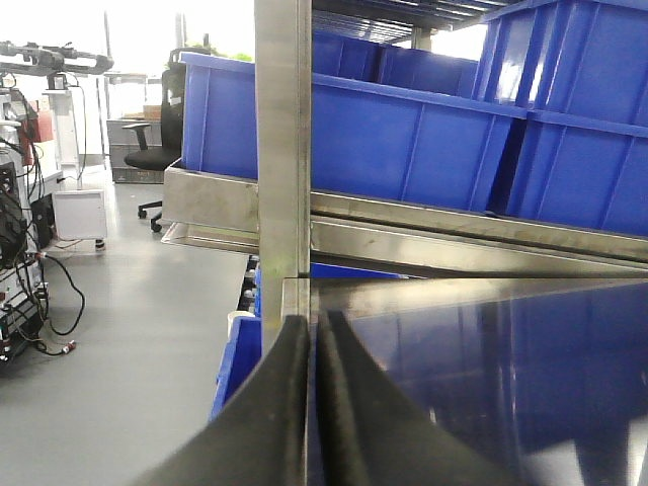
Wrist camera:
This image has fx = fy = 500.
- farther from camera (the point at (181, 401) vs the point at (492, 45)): The point at (181, 401).
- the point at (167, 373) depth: 1.8 m.
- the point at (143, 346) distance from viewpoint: 1.9 m.
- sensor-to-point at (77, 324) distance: 2.1 m.
